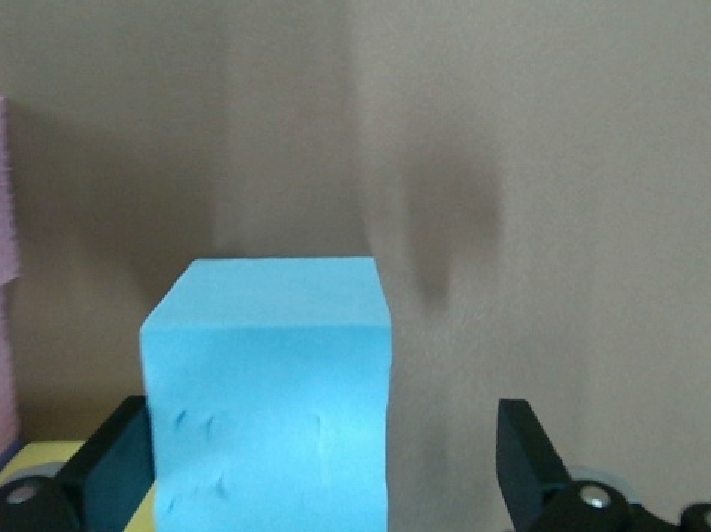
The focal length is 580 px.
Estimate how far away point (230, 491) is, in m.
0.141
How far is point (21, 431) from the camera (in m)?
0.204
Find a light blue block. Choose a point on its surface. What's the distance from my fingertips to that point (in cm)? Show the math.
Where the fingertips would meet: pixel (327, 431), depth ≈ 16.4 cm
Light blue block: pixel (267, 352), depth ≈ 13.5 cm
Ahead = object depth − fingertip depth = 13.5 − 16.4 = -2.9 cm
Right of the fingertips ≈ -1.2 cm
Down from the fingertips ≈ -3.0 cm
Straight-line distance = √(ahead² + right² + down²) = √((-2.9)² + (-1.2)² + (-3.0)²) = 4.3 cm
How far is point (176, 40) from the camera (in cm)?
17.8
